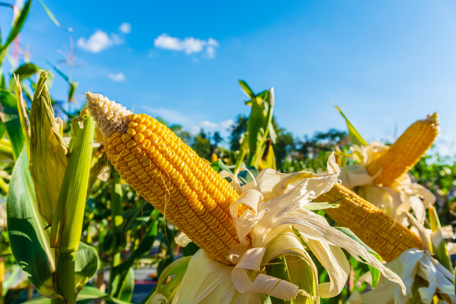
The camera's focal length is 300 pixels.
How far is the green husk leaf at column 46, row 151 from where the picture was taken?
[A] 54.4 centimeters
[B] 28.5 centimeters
B
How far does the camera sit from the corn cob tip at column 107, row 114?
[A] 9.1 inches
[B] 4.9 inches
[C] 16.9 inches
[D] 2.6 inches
A
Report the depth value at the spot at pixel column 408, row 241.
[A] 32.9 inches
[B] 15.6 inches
B
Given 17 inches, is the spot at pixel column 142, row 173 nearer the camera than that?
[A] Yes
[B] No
A
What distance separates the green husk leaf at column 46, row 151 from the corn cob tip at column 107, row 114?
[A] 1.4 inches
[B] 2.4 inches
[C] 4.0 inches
C
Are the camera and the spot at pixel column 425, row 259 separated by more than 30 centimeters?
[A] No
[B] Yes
B
